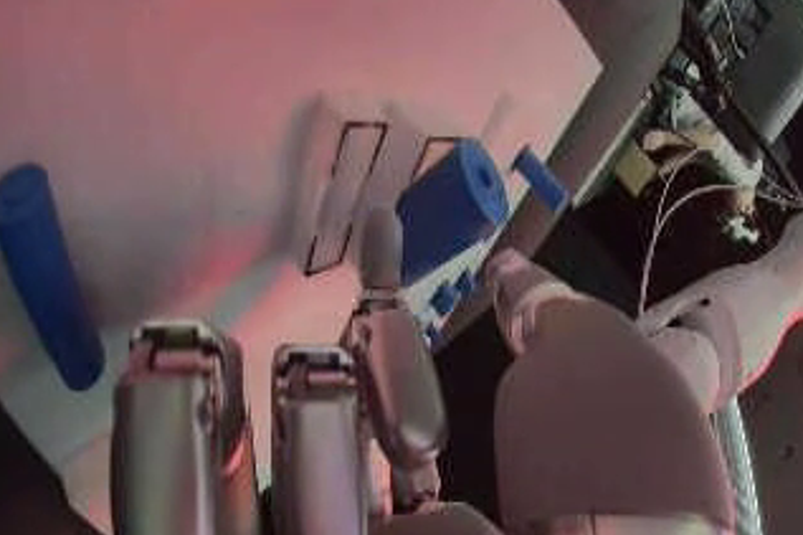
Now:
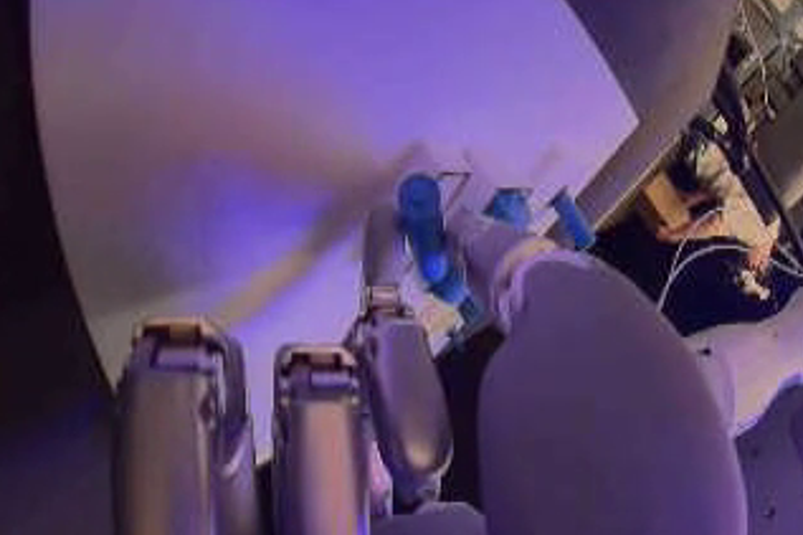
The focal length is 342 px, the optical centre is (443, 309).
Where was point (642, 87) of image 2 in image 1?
[603, 31]
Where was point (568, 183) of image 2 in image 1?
[531, 140]
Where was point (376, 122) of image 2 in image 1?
[267, 74]
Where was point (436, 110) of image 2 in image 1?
[343, 51]
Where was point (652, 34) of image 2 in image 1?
out of view
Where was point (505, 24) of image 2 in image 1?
out of view
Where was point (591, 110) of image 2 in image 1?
[544, 49]
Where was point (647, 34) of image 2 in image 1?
out of view
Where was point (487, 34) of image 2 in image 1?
out of view
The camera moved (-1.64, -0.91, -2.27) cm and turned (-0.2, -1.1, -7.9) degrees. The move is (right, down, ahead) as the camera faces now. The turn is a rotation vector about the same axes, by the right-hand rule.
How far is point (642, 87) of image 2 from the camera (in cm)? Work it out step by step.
In image 1: (603, 31)
Lens distortion: too large to triangulate
Estimated depth ≈ 22.0 cm
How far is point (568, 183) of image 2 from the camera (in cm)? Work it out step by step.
In image 1: (531, 140)
Lens distortion: too large to triangulate
Estimated depth ≈ 26.8 cm
